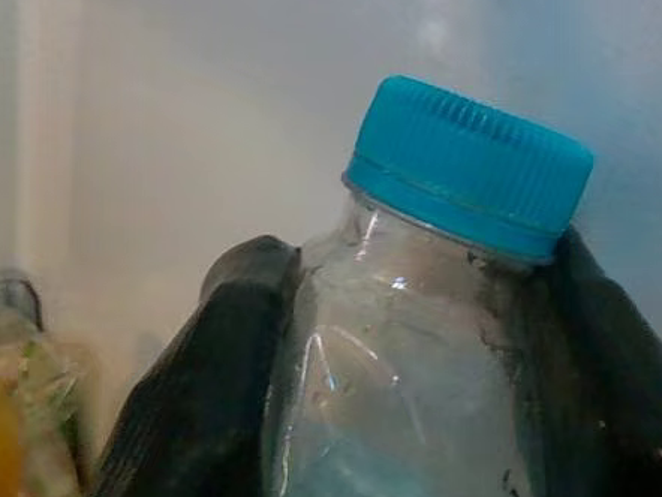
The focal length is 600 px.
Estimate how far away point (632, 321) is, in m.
0.071
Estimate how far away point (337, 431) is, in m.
0.076
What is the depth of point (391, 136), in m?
0.078
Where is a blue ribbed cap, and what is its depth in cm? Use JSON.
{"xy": [478, 172], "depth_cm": 7.5}
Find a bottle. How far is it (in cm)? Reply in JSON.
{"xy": [402, 484], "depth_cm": 7.5}
